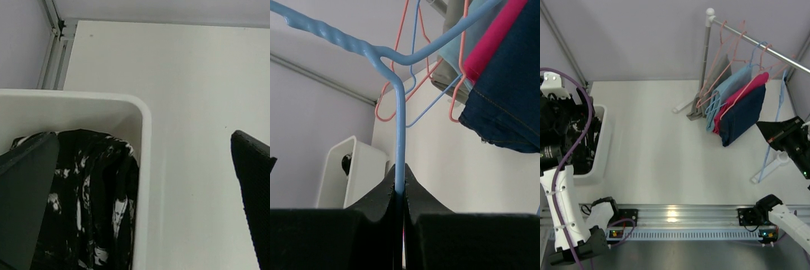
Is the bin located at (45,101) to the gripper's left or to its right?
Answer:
left
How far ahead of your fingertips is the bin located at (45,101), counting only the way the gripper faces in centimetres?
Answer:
20 cm
